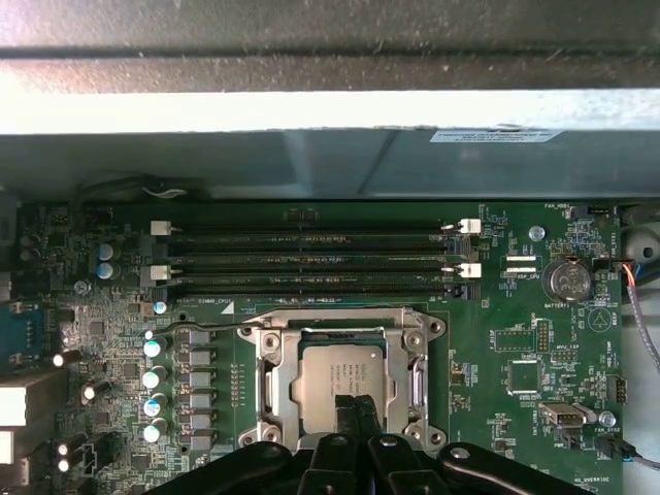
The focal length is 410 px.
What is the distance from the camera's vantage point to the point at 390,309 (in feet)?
0.663

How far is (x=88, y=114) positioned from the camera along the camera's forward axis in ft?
0.179

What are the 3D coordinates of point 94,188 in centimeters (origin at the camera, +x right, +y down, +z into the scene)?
(-9.2, -2.5, 15.8)

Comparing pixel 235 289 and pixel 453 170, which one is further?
pixel 235 289

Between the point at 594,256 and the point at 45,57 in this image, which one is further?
the point at 594,256

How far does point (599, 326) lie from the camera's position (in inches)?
8.12

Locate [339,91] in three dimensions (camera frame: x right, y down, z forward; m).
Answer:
(0.001, -0.022, 0.055)

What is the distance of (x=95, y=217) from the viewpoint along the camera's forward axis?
202mm

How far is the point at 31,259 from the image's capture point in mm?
198

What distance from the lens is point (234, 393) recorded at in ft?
0.664

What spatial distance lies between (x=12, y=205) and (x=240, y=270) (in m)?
0.098

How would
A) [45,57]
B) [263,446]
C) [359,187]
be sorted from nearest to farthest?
[45,57], [263,446], [359,187]

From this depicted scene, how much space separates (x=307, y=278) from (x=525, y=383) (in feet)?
0.401

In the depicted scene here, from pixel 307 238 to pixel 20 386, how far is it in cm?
14.2

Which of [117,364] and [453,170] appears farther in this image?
[117,364]

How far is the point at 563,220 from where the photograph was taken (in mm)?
206

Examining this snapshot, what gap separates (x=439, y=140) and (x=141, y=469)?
0.683 feet

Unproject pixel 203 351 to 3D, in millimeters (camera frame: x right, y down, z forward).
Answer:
(-61, 48, 196)

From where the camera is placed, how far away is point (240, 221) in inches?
7.99

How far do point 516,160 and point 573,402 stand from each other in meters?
0.148

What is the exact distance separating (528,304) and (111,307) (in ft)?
0.688

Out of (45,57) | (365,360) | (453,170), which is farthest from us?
(365,360)

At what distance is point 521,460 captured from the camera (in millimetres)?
205
